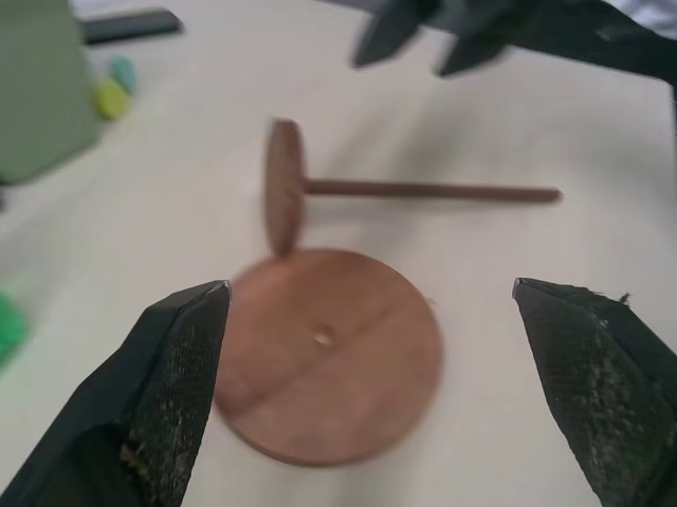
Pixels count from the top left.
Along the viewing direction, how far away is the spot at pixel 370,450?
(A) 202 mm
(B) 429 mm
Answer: A
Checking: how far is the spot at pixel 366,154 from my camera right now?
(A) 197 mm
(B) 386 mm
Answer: B
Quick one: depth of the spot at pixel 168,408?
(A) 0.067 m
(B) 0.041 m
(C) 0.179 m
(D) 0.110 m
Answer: A
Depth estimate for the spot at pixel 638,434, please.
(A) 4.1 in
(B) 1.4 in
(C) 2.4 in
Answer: C
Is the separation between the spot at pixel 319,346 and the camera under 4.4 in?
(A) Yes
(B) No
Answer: B
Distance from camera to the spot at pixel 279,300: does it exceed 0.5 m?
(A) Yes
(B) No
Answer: B
